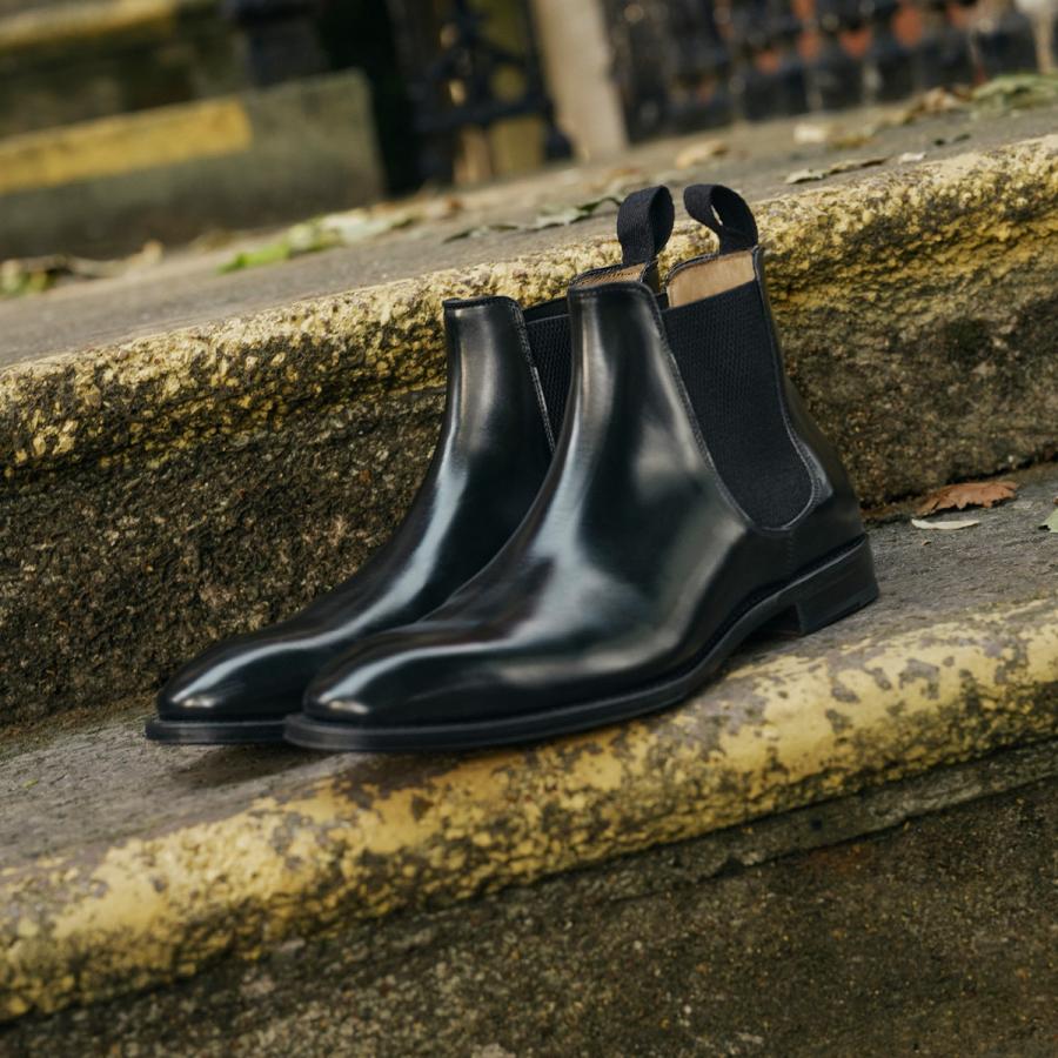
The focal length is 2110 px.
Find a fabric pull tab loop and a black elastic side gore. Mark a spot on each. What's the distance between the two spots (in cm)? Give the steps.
Fabric pull tab loop: pixel (644, 225), depth ≈ 98.6 cm
Black elastic side gore: pixel (740, 401), depth ≈ 96.6 cm
Difference in the image plane ≈ 9.4 cm
Depth difference = 98.6 - 96.6 = 2.0 cm
Total distance = √(difference in the image plane² + depth difference²) = √(9.4² + 2.0²) = 9.6 cm
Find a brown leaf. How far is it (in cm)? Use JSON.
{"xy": [969, 495], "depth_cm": 113.8}
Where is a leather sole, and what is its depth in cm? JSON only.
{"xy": [770, 608], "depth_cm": 94.1}
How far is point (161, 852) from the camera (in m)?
0.866
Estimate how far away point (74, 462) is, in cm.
106.9
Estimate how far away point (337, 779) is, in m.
0.891
